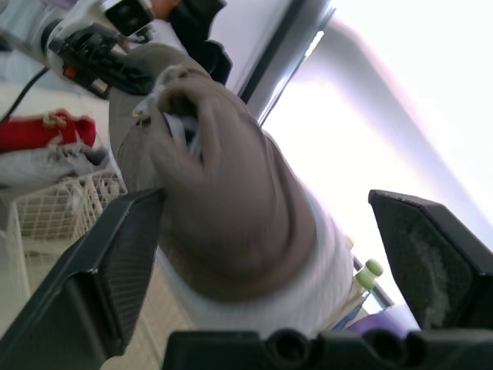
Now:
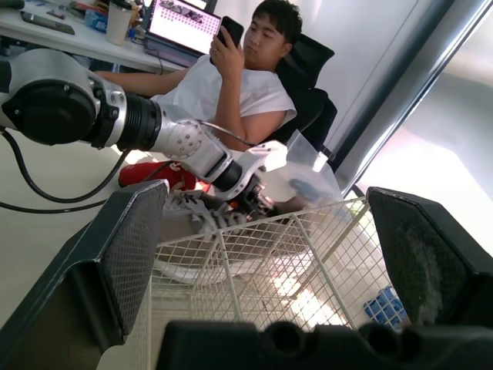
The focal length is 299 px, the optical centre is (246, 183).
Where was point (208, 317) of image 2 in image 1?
hidden
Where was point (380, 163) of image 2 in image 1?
[276, 115]
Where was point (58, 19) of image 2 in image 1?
out of view
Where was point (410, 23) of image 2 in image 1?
out of view
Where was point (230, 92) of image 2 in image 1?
hidden
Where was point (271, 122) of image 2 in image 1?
hidden
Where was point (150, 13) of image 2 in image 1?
out of view
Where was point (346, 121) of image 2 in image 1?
[242, 75]
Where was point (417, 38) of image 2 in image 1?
out of view
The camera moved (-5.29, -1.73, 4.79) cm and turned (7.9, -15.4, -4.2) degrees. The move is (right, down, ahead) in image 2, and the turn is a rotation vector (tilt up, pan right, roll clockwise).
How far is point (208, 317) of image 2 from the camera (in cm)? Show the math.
Same point in image 1: hidden, so can't triangulate
Estimated depth ≈ 36.7 cm
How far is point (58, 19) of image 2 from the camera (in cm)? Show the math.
Same point in image 1: out of view, so can't triangulate
Estimated depth ≈ 122.1 cm
